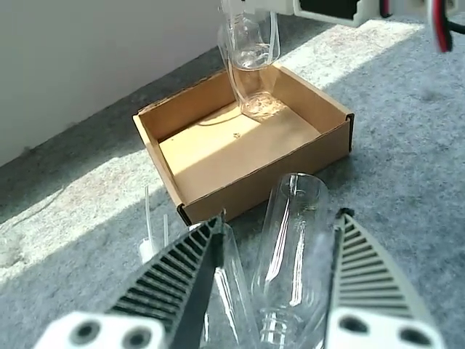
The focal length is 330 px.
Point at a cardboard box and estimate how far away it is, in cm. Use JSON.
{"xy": [220, 159], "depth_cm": 31.5}
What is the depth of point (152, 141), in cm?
31.7
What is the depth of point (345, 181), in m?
0.261
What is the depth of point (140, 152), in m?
0.359
